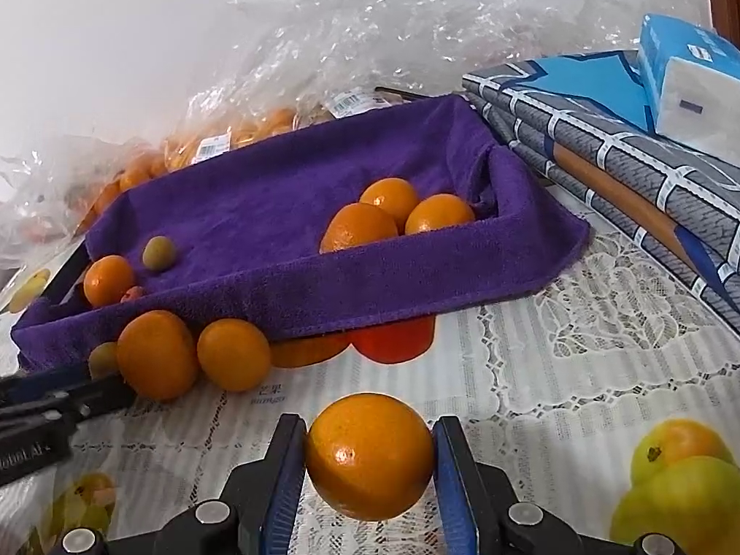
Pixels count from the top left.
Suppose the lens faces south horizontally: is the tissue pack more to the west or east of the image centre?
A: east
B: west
B
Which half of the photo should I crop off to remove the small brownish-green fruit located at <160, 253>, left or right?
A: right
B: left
B
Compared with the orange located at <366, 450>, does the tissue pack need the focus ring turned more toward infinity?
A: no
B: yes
B
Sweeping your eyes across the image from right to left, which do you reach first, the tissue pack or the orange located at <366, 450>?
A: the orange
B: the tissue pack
B
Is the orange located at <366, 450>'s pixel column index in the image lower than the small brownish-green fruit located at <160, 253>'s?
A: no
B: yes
A
